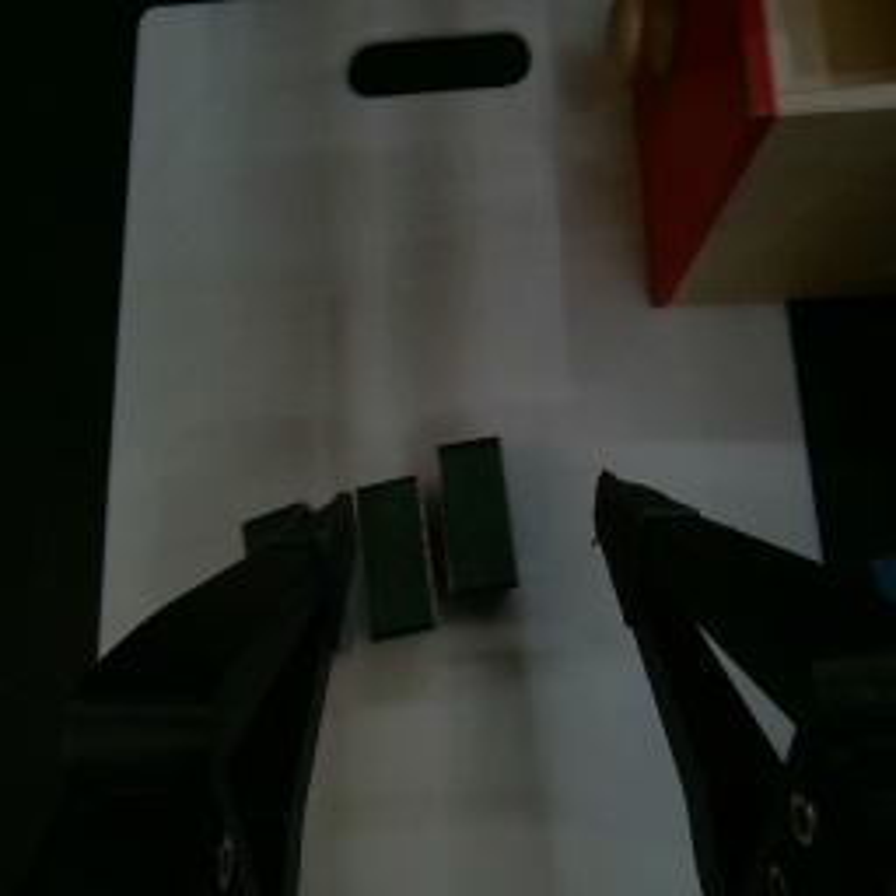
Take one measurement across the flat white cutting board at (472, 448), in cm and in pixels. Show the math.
True size ≈ 27.1 cm
Edge pixels: (113, 448), (803, 448)
Size in pixels = 803 - 113 = 690 px
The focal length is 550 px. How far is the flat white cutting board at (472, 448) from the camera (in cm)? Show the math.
Distance = focal length * true size / size in pixels = 550 * 27.1 / 690 = 21.6 cm
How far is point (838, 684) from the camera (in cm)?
7.1
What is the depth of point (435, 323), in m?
0.222
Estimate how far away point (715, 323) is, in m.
0.220
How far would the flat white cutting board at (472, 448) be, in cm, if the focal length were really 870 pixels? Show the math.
Distance = focal length * true size / size in pixels = 870 * 27.1 / 690 = 34.2 cm
